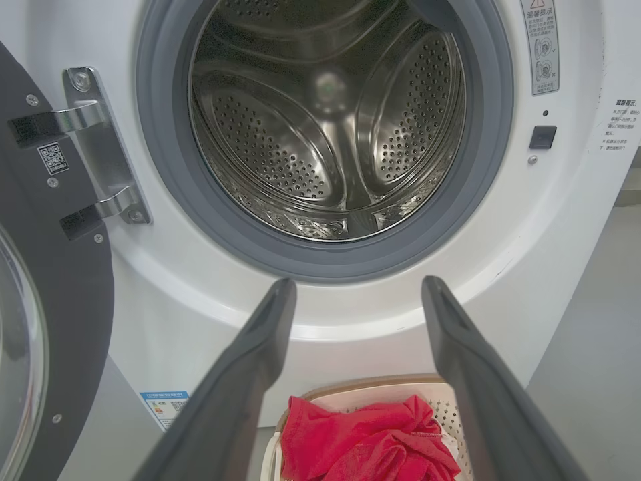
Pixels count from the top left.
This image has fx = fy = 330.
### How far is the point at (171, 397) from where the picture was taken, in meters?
about 0.49 m

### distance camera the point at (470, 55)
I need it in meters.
about 0.28 m

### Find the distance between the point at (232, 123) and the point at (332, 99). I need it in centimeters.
about 21 cm

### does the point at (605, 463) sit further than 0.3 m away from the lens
yes

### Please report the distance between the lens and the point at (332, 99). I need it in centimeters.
about 64 cm

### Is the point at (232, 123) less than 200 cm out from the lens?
yes

